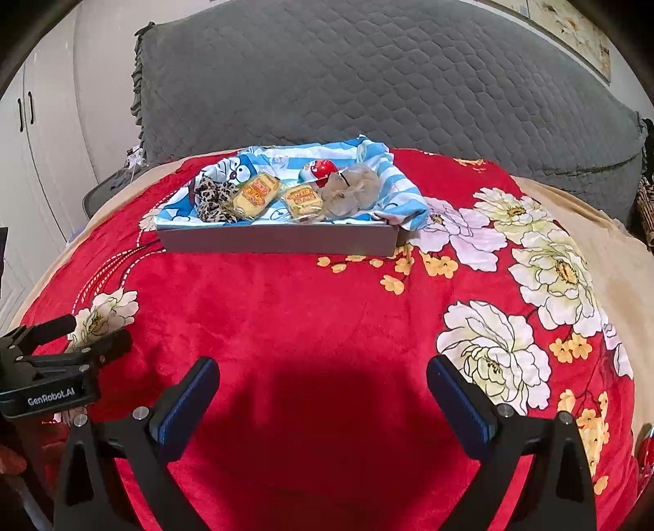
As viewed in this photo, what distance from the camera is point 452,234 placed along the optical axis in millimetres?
259

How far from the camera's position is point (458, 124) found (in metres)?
0.51

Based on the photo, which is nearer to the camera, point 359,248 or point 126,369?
point 126,369

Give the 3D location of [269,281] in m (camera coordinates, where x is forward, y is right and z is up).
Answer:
(0.239, -0.054, 0.004)

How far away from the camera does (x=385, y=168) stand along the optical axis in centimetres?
30.3

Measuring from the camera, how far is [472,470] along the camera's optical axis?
102 mm

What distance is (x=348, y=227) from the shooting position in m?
0.24

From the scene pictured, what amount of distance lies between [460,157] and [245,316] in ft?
2.25

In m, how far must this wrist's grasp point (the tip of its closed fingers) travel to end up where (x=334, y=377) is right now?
0.04

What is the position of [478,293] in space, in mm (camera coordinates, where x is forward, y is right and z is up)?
(196, 138, -7)

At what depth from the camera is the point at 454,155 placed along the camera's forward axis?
0.56m

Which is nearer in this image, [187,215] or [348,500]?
[348,500]

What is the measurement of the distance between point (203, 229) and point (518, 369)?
1.101 feet

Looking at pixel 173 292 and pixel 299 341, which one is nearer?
pixel 299 341

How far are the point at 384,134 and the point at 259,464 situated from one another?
70.4cm

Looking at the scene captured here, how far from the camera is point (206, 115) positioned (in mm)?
562

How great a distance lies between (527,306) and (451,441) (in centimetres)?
14.6

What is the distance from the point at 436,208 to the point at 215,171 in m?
0.34

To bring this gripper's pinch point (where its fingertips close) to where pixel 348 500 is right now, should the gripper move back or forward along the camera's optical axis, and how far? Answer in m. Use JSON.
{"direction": "back", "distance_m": 0.026}

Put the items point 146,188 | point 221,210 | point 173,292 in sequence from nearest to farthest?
point 173,292, point 221,210, point 146,188

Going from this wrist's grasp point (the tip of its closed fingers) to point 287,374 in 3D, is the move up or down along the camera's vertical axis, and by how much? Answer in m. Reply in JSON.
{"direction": "down", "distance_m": 0.027}

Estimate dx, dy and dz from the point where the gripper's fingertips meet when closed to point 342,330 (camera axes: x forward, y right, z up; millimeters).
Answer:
(63, 12, 1)

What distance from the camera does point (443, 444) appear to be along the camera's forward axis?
0.396 ft

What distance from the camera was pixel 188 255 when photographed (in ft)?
0.93

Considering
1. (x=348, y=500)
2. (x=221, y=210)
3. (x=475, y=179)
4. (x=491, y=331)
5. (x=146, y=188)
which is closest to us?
(x=348, y=500)

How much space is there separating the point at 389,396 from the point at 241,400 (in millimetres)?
101

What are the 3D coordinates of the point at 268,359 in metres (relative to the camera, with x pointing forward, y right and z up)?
(0.178, -0.042, -0.055)
